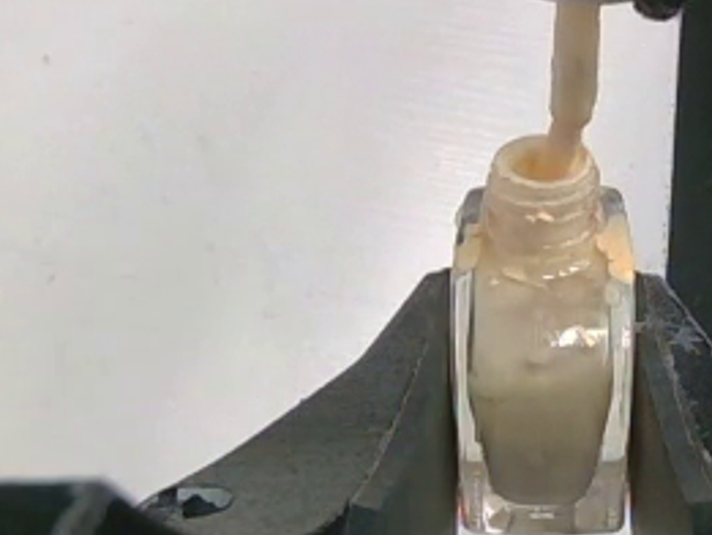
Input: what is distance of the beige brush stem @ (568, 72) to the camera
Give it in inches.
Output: approximately 4.0 inches
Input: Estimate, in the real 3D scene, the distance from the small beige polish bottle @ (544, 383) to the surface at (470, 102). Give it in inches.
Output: approximately 13.3 inches
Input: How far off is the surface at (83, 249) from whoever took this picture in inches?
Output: approximately 16.5 inches
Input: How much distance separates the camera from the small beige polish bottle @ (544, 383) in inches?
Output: approximately 4.4 inches
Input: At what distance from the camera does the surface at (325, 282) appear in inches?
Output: approximately 16.1 inches
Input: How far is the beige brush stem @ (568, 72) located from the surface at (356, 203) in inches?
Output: approximately 12.6 inches
